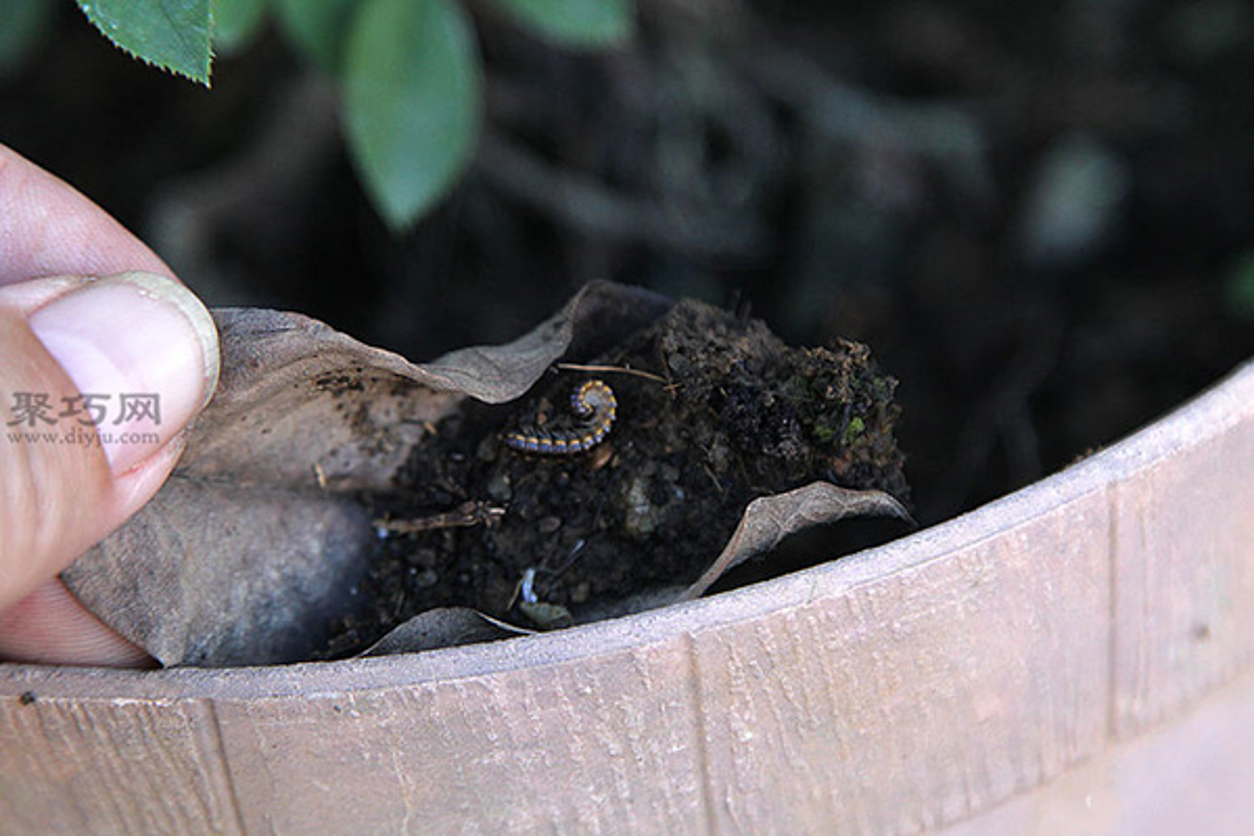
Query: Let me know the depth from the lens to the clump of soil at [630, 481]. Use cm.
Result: It's 13.3 centimetres away.
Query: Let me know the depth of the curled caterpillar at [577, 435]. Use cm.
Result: It's 13.2 centimetres away.
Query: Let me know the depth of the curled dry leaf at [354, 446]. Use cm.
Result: It's 13.6 centimetres away.
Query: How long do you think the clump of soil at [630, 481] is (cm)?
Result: 4.7 centimetres end to end.
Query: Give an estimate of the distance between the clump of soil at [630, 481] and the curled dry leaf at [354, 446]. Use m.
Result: It comes to 0.022 metres.
